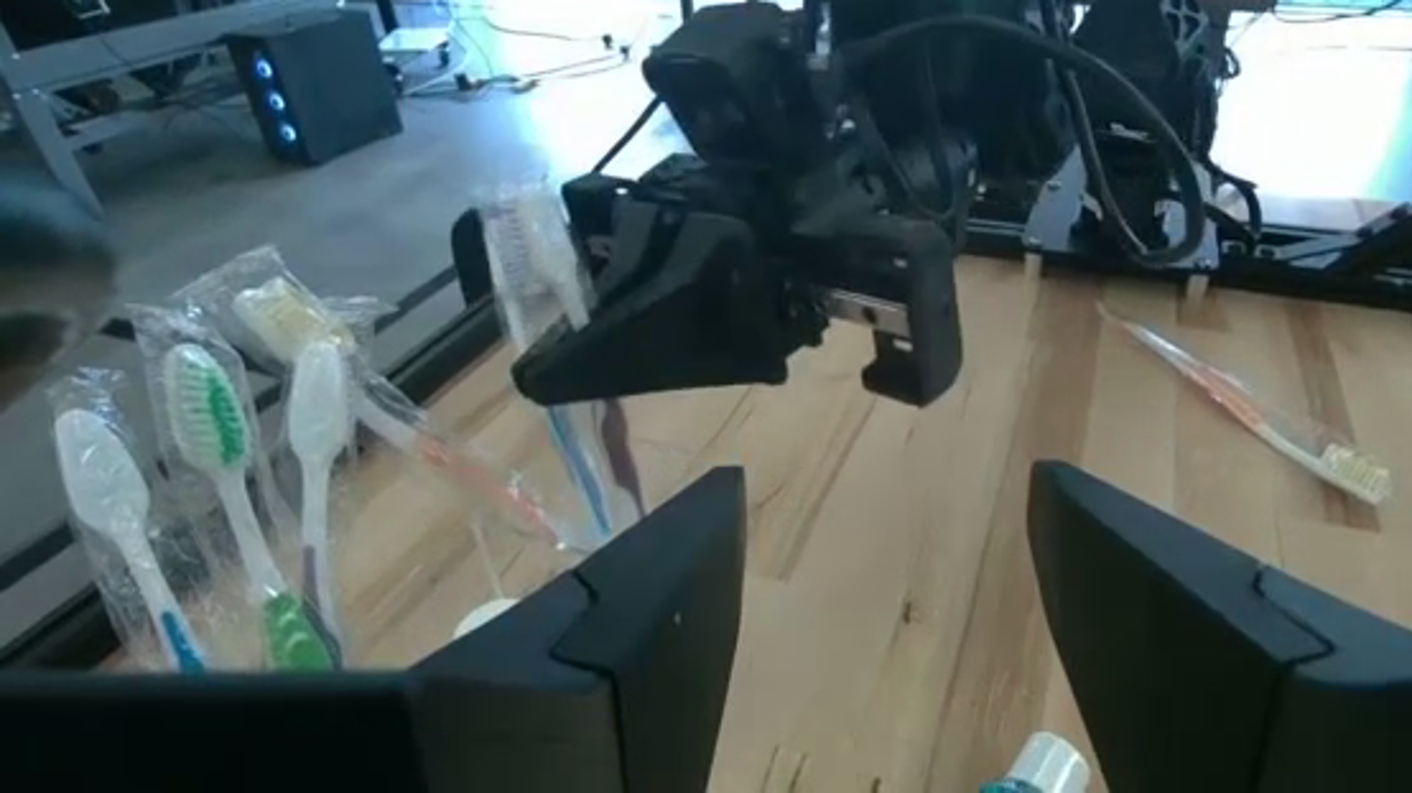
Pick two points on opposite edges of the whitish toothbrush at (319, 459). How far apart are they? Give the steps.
Actual size ≈ 7.1 cm
Endpoints: (319, 340), (319, 610)
Size in pixels = 610 − 340 = 270 px
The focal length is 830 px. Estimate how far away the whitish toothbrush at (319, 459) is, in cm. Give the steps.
Distance = focal length × actual size ÷ size in pixels = 830 × 7.1 ÷ 270 = 21.8 cm
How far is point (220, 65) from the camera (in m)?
3.41
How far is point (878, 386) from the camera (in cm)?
26.2
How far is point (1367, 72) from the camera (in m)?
3.58
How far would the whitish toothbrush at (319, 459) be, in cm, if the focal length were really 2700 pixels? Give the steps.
Distance = focal length × actual size ÷ size in pixels = 2700 × 7.1 ÷ 270 = 71.0 cm
